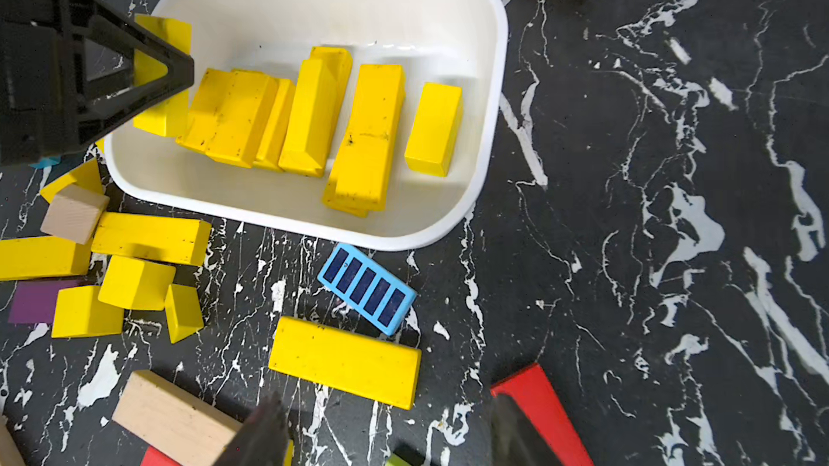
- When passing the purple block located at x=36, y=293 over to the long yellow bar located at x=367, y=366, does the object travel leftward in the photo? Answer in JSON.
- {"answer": "no"}
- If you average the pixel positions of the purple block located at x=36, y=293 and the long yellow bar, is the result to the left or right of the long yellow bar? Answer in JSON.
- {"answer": "left"}
